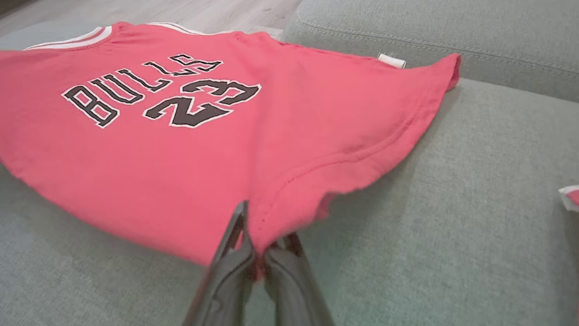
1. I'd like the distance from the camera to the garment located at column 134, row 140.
approx. 21.3 cm
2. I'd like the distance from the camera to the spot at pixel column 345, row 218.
approx. 19.6 cm
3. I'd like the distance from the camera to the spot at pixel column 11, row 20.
approx. 146.3 cm
